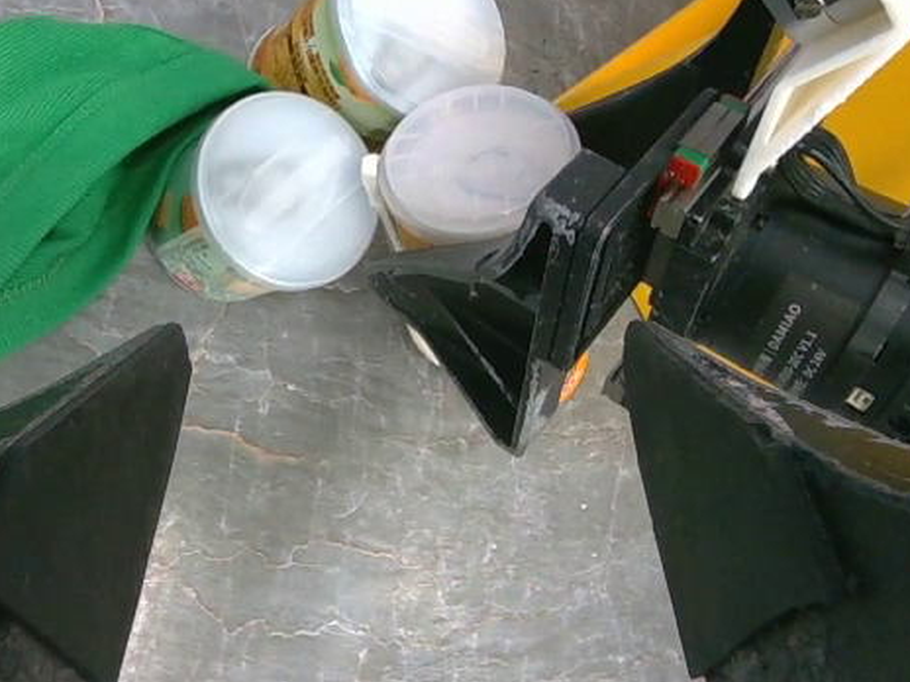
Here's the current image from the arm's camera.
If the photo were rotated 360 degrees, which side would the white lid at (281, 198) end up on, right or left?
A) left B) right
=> A)
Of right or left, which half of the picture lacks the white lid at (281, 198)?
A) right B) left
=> A)
